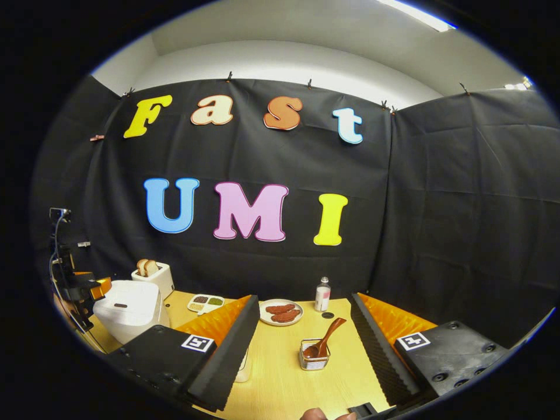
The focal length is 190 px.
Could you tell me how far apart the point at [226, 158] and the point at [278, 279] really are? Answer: Around 75.9 centimeters, point to point.
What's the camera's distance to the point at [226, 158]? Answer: 90.1 centimeters, roughly.
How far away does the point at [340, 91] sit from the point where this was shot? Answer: Maybe 102.7 centimeters.
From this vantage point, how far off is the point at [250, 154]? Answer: Looks like 90.0 centimeters.
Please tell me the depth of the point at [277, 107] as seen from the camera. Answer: That's 92.4 centimeters.
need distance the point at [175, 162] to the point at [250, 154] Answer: approx 41.5 centimeters
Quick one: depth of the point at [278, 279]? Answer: 92.9 centimeters or so.
